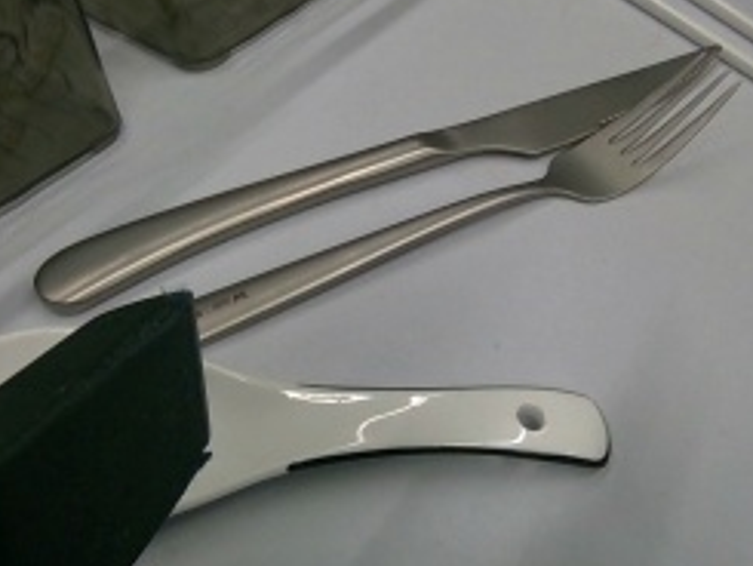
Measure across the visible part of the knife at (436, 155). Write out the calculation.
Physical span ≈ 20.5 cm
Edge pixels: (39, 287), (669, 78)
Span in the image = √((669 - 39)² + (287 - 78)²) = 664 px
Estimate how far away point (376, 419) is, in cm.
14.6
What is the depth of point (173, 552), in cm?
12.8
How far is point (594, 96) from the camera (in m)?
0.226
